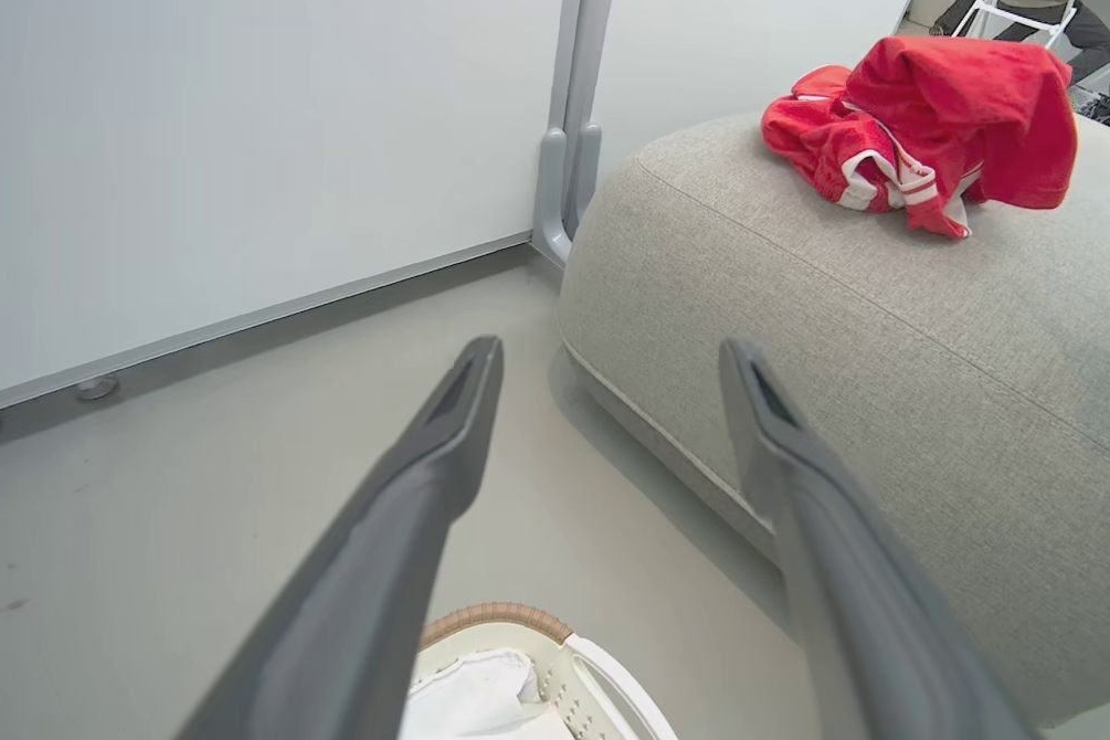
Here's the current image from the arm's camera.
Query: The red clothing width in centimeters?
Result: 12.9cm
Query: how far away is the red clothing from the camera in this shot
In centimeters, please.
Result: 38.0cm
